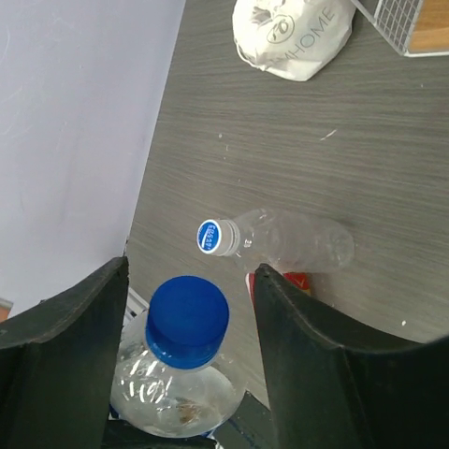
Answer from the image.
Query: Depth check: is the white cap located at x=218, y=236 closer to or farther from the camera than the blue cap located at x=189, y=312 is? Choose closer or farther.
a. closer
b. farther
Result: b. farther
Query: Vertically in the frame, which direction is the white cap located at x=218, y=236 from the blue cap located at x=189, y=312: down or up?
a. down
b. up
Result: b. up
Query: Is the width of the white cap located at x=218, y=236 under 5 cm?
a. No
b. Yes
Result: b. Yes
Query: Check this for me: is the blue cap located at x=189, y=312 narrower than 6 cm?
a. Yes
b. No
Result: a. Yes
